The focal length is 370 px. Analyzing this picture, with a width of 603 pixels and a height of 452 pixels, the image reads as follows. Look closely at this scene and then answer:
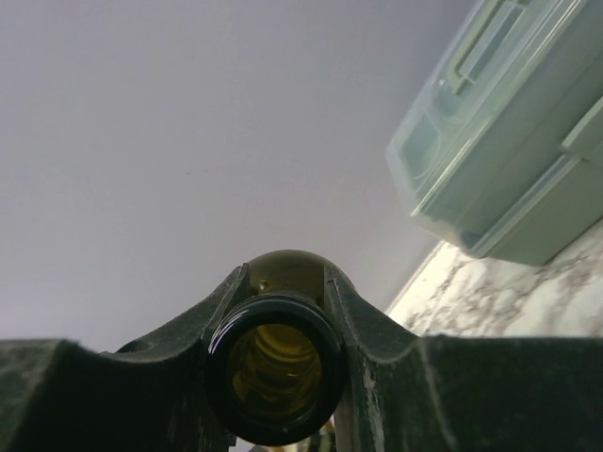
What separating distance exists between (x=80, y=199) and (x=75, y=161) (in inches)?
2.90

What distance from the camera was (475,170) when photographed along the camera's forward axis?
0.403 m

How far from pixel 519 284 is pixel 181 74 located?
582 millimetres

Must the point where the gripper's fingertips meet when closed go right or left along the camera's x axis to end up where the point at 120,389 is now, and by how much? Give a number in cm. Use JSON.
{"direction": "left", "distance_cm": 1.9}

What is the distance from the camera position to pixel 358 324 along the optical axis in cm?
8.8

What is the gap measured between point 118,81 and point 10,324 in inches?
25.16

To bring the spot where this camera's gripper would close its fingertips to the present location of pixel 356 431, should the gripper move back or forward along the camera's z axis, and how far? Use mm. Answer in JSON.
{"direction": "back", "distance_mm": 75}

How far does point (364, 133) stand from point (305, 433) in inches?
22.62

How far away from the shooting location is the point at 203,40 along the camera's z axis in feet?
1.731

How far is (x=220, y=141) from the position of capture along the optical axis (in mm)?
613

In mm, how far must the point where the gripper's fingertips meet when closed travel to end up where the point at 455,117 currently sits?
353

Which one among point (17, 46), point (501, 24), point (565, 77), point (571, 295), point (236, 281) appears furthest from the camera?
point (17, 46)

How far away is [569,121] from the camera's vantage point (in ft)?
1.181

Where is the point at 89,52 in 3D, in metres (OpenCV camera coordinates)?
(-0.309, -0.253, 0.523)

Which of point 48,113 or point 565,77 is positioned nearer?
point 565,77

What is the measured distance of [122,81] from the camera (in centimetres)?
54.8

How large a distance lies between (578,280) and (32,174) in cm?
82.9

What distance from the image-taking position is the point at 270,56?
54.6cm

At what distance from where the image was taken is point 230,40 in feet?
1.740

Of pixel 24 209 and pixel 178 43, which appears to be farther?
pixel 24 209

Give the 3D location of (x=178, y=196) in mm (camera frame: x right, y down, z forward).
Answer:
(-227, -58, 664)

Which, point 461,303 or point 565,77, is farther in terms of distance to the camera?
point 461,303

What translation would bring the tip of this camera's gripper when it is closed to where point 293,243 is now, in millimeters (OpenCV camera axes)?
(-16, 10, 589)

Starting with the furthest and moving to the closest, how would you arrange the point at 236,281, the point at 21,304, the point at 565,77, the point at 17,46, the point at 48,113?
the point at 21,304
the point at 48,113
the point at 17,46
the point at 565,77
the point at 236,281

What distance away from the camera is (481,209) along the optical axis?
42.9 cm

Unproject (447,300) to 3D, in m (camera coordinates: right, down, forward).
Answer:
(0.255, 0.129, 0.657)

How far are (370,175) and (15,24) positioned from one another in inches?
22.32
